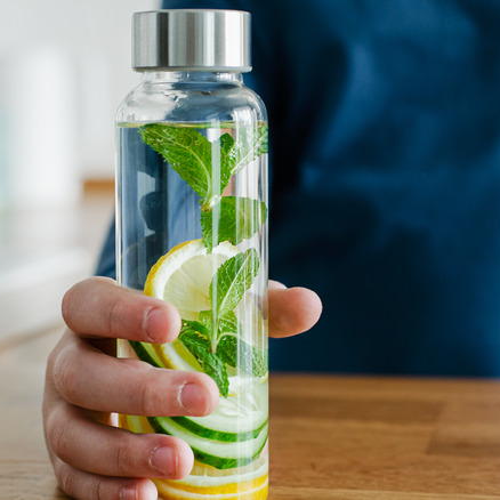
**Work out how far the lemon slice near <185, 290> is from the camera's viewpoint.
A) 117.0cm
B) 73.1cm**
B)

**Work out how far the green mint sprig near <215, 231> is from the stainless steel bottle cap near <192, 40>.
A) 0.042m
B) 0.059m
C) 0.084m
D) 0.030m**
C)

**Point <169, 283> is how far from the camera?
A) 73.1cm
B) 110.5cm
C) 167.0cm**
A)

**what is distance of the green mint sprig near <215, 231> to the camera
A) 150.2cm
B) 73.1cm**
B)

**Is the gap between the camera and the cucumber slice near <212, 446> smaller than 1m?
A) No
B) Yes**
B)

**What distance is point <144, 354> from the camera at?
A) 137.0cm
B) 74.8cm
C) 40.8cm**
B)

